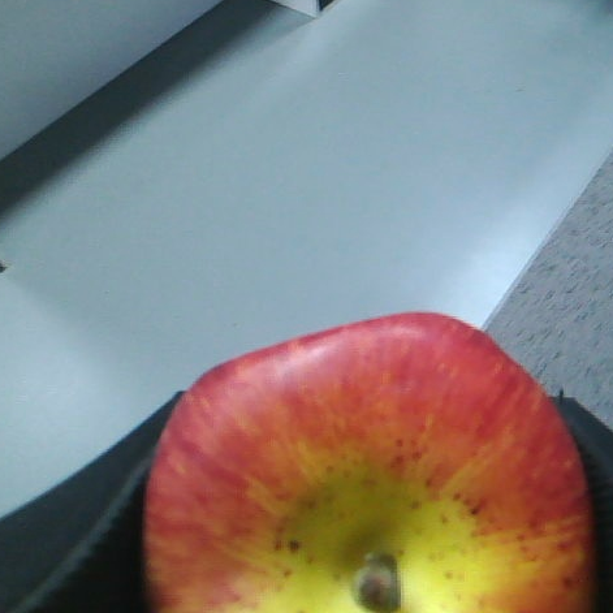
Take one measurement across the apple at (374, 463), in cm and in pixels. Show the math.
Real span: about 5.7 cm
Endpoints: (154, 463), (579, 463)
Apparent span = 579 - 154 = 425 px
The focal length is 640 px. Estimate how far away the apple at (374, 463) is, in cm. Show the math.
Depth = focal length * real span / apparent span = 640 * 5.7 / 425 = 8.6 cm
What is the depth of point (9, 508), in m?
1.17
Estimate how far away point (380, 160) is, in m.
1.61
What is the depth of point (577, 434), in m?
0.10
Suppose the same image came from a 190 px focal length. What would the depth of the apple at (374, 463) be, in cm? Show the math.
Depth = focal length * real span / apparent span = 190 * 5.7 / 425 = 2.5 cm
